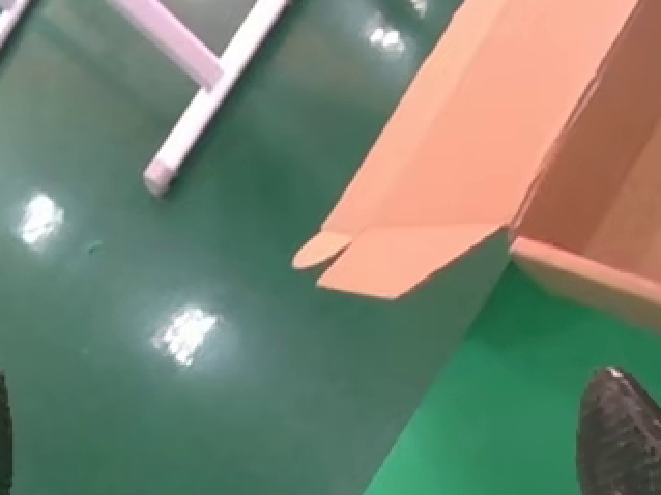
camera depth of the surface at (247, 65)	1.79 m
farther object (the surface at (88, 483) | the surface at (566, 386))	the surface at (88, 483)
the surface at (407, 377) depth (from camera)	1.34 m
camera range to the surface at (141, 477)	1.52 m
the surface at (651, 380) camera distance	0.36 m
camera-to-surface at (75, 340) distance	1.75 m
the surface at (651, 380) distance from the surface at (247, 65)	1.51 m
